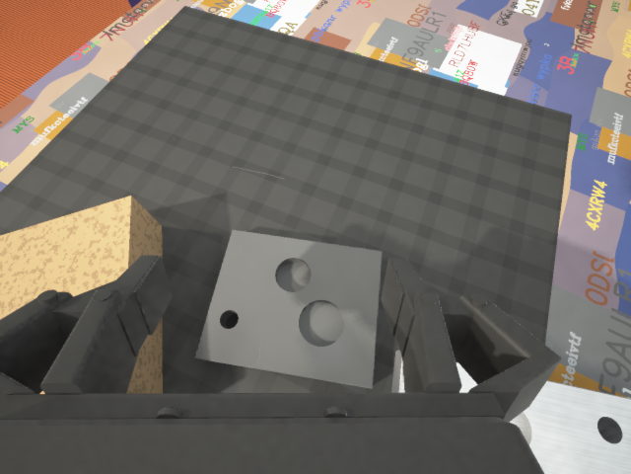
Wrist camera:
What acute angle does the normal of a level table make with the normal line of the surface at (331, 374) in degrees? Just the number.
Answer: 1
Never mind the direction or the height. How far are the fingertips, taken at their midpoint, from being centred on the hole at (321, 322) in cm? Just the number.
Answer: 2
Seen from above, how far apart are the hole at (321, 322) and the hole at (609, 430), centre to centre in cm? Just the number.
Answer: 14
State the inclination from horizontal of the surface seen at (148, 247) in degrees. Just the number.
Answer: 90
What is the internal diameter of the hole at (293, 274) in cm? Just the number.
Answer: 2
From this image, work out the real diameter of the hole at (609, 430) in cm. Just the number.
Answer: 1
